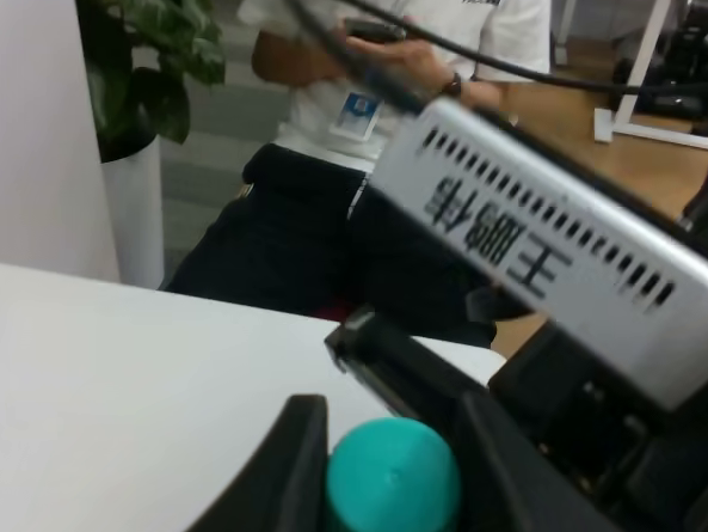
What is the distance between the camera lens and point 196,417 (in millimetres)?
553

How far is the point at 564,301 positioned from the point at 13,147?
2.288ft

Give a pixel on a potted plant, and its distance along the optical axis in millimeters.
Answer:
(152, 48), 1073 millimeters

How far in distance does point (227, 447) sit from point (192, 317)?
15.6cm

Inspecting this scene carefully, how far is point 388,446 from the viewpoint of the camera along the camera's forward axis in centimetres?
11.6

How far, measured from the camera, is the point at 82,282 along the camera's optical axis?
2.236ft

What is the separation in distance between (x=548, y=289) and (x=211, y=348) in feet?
1.550

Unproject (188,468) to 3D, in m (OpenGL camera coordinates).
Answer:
(-0.117, -0.142, -0.516)

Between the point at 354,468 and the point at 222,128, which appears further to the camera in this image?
the point at 222,128

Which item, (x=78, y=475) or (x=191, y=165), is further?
(x=191, y=165)

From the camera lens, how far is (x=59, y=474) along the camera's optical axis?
1.658ft

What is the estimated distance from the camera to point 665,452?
18.0 cm

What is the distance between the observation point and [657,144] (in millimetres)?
2395

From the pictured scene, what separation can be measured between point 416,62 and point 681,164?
168.6 cm

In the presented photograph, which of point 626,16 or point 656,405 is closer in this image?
point 656,405

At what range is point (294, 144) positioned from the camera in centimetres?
102.1

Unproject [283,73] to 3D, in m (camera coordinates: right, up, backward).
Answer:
(-0.097, 0.264, -1.002)

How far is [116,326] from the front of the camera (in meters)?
0.633

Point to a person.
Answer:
(377,132)
